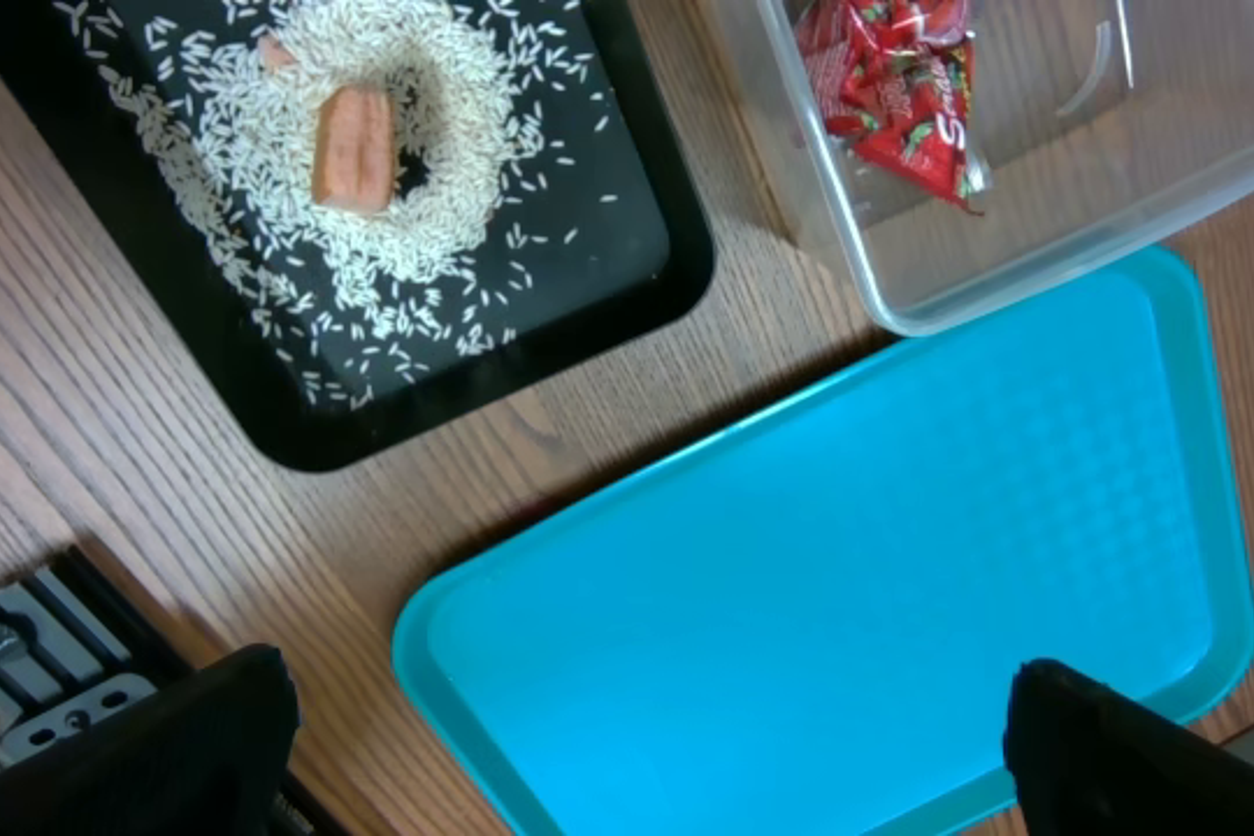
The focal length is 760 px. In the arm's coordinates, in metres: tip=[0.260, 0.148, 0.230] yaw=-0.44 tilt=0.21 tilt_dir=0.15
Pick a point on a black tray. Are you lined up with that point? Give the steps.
Black tray: pixel (607, 298)
Going straight down, the gripper lands at: (555, 313)
Offset right in the picture: about 0.022 m
Offset up in the picture: about 0.006 m
Picture right, in the arm's axes = (cos(yaw), sin(yaw)) = (cos(-0.44), sin(-0.44)) = (0.905, -0.426)
Picture up, in the arm's axes = (-sin(yaw), cos(yaw)) = (0.426, 0.905)
Move = offset right * picture right + offset up * picture up = 0.022 * (0.905, -0.426) + 0.006 * (0.426, 0.905) = (0.022, -0.004) m
Target = tip + move = (0.260, 0.148) + (0.022, -0.004) = (0.282, 0.144) m
Distance to move = sqrt(0.022^2 + (-0.004)^2) = 0.022 m
Lined up (within 0.02 m)? 0.022 >= 0.02, so no
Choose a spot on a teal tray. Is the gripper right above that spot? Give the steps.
Teal tray: pixel (714, 662)
Going straight down, the gripper lands at: (555, 313)
Offset right in the picture: about 0.076 m
Offset up in the picture: about -0.184 m
Picture right, in the arm's axes = (cos(yaw), sin(yaw)) = (cos(-0.44), sin(-0.44)) = (0.905, -0.426)
Picture up, in the arm's axes = (-sin(yaw), cos(yaw)) = (0.426, 0.905)
Move = offset right * picture right + offset up * picture up = 0.076 * (0.905, -0.426) + (-0.184) * (0.426, 0.905) = (-0.010, -0.199) m
Target = tip + move = (0.260, 0.148) + (-0.010, -0.199) = (0.250, -0.051) m
Distance to move = sqrt((-0.010)^2 + (-0.199)^2) = 0.199 m
Lined up (within 0.02 m)? 0.199 >= 0.02, so no
